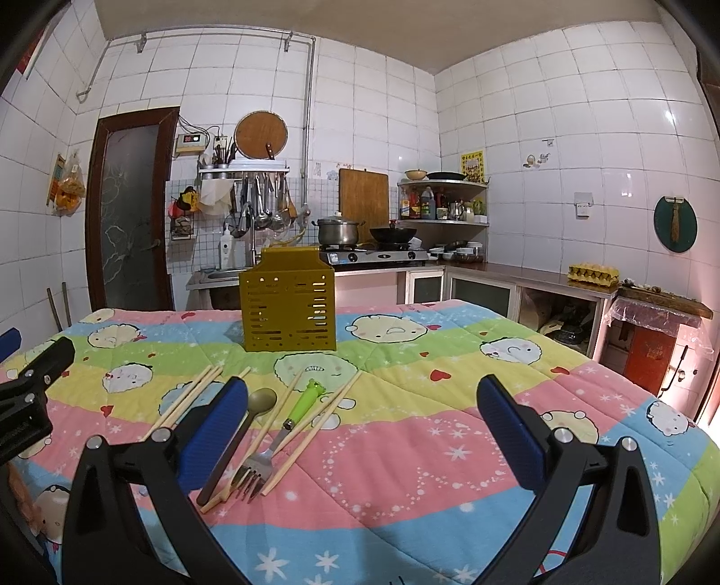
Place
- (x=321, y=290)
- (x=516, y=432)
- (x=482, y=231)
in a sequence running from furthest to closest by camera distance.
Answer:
(x=482, y=231) → (x=321, y=290) → (x=516, y=432)

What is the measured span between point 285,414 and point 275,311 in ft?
0.632

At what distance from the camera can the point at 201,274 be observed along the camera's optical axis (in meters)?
1.353

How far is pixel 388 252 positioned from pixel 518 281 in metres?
0.775

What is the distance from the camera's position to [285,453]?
0.206 meters

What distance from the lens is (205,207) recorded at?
137.7cm

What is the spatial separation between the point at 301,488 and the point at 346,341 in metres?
0.309

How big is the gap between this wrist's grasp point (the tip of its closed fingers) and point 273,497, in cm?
13.2

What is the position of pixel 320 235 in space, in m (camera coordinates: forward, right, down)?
(1.621, -0.242, -0.361)

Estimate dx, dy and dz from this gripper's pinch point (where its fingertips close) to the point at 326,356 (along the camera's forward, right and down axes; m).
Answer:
(0.280, -0.053, 0.055)

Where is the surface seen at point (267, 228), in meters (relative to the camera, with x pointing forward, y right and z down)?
(1.665, -0.597, -0.428)

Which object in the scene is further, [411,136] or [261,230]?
[411,136]

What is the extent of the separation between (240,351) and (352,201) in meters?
1.757

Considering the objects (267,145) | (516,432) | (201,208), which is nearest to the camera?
(516,432)

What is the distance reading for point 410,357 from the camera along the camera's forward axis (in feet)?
1.291

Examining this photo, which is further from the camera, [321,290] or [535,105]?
[535,105]

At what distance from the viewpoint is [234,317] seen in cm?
56.7

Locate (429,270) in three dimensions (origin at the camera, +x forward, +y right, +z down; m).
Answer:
(1.727, 0.432, -0.161)

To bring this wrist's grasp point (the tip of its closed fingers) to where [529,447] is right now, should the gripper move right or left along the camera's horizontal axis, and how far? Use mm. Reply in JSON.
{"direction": "right", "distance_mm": 49}

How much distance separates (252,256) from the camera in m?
1.587

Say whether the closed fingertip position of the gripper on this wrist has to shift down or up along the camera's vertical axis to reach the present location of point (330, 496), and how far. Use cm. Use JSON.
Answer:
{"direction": "down", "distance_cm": 11.1}

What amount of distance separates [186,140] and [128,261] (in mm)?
857

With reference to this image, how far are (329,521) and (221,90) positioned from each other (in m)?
2.181

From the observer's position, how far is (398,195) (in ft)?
7.213

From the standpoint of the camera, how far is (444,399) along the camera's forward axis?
0.936 ft

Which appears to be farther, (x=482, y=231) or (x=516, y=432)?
(x=482, y=231)

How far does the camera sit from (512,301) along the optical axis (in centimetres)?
135.7
